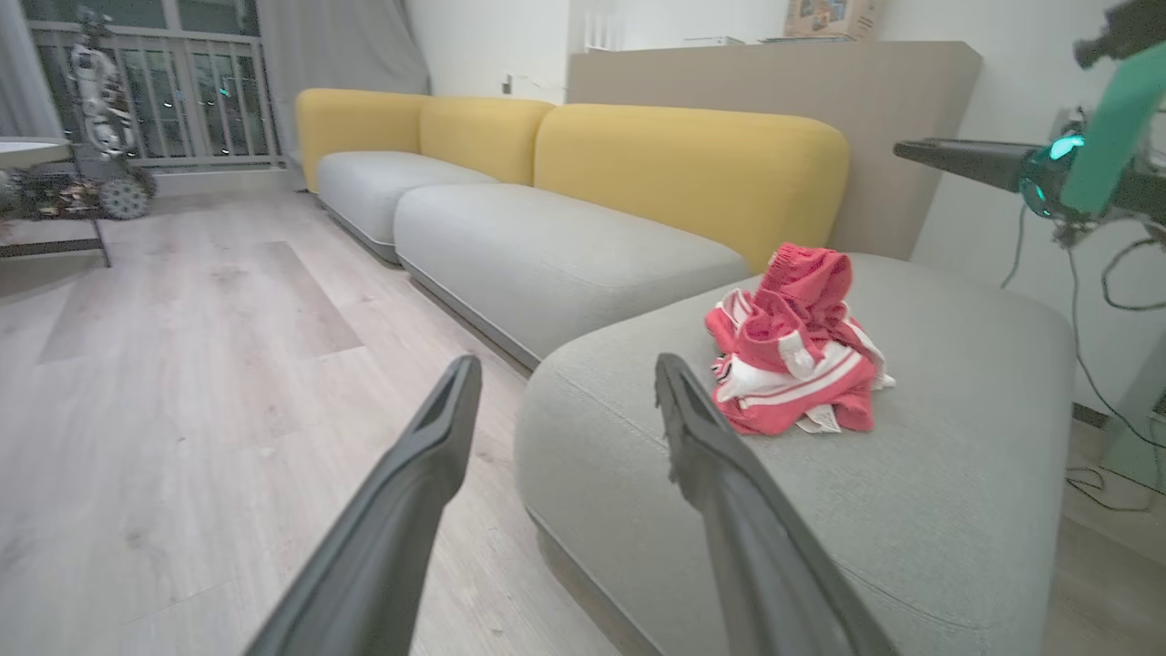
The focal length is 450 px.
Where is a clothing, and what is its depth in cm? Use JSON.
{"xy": [799, 367], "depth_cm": 43.9}
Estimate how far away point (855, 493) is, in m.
0.392
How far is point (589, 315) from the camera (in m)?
0.901
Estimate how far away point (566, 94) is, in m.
2.106
